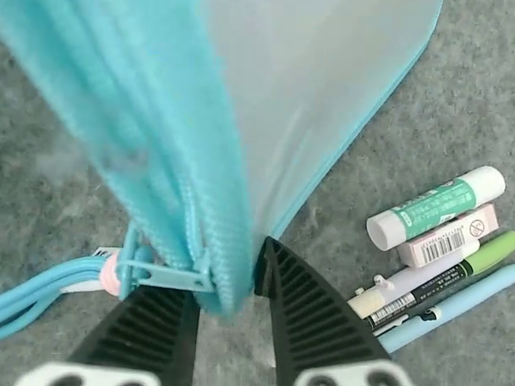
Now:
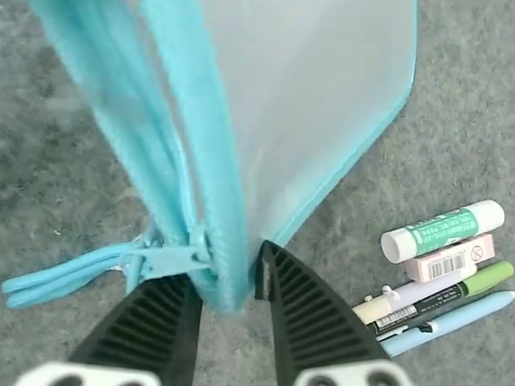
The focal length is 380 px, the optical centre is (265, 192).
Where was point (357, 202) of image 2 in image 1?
[333, 187]
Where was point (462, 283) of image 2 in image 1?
[464, 262]
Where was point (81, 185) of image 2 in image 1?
[15, 210]
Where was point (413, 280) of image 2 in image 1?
[408, 266]
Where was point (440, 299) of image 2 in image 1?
[440, 283]
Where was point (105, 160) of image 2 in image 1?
[36, 180]
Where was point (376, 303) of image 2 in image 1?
[369, 296]
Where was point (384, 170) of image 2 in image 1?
[361, 147]
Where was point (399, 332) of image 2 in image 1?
[398, 323]
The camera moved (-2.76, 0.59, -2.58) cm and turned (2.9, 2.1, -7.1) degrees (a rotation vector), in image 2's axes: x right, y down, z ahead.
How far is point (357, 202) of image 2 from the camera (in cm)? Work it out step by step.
Match in image 1: (333, 187)
Lens distortion: small
With the camera's turn undone = (333, 187) rotated by (-2.9, -2.1, 7.1) degrees = (318, 214)
Disparity in x = 318 − 357 = -39 px
Pixels from centre = 318 − 265 = 53 px
Depth = (focal length × move right − pixels from centre × move ahead) ÷ disparity = (380 × (-2.76) − 53 × (-2.58)) ÷ (-39) = (-1048.8 − (-136.74)) ÷ (-39) = -912.06 ÷ (-39) = 23.4 cm
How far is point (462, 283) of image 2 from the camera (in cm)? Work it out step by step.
Match in image 1: (464, 262)
Lens distortion: small
With the camera's turn undone = (464, 262) rotated by (-2.9, -2.1, 7.1) degrees = (438, 304)
Disparity in x = 438 − 462 = -24 px
Pixels from centre = 438 − 265 = 173 px
Depth = (focal length × move right − pixels from centre × move ahead) ÷ disparity = (380 × (-2.76) − 173 × (-2.58)) ÷ (-24) = (-1048.8 − (-446.34)) ÷ (-24) = -602.46 ÷ (-24) = 25.1 cm
